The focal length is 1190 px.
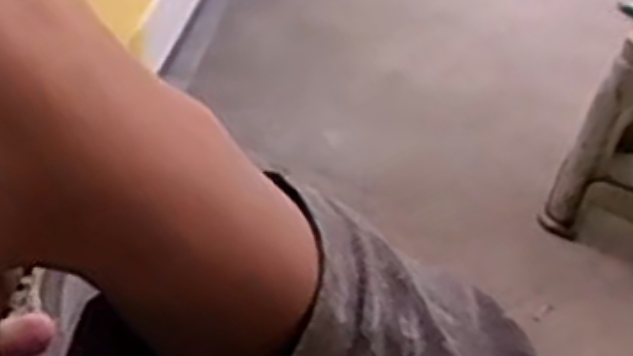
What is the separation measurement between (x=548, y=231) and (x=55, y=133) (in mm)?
1620

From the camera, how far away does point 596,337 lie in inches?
67.58

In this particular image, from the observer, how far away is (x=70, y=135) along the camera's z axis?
0.741 ft

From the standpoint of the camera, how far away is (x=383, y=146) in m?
2.12

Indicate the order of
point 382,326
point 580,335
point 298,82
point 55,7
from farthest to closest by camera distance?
point 298,82 → point 580,335 → point 382,326 → point 55,7

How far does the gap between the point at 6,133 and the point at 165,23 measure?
3.916 feet

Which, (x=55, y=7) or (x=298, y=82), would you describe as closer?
(x=55, y=7)

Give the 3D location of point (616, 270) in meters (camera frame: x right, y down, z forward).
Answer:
(0.445, 0.137, 1.762)

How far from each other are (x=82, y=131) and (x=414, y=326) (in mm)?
111

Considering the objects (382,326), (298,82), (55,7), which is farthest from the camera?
(298,82)

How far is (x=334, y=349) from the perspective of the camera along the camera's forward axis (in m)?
0.28

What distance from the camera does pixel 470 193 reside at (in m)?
2.06

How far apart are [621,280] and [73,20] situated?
1611 mm

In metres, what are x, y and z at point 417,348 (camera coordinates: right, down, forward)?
(0.026, 0.043, 0.301)

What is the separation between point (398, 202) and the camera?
6.982 feet

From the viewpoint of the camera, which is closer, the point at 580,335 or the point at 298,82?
the point at 580,335

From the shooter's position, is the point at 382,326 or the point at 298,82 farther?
the point at 298,82

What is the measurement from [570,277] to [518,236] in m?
0.10

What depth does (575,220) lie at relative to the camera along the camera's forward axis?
177.2cm

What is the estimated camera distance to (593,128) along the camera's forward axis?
69.29 inches

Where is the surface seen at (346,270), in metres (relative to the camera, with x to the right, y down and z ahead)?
(0.007, 0.022, 0.284)

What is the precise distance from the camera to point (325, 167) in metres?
2.15

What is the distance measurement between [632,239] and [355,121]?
0.58 metres
